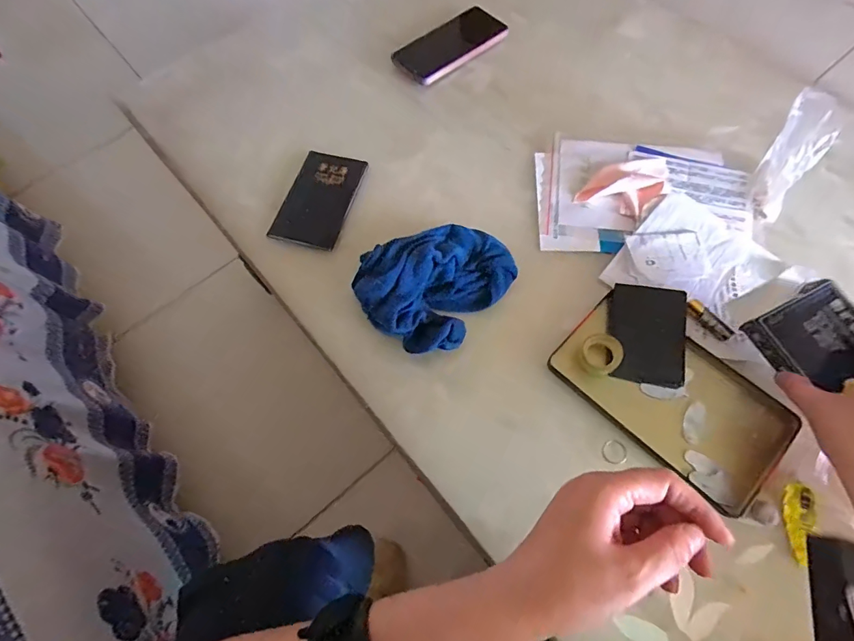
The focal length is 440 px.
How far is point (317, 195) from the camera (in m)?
0.499
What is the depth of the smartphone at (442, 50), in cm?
60.5
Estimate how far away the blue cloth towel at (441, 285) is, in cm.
44.2
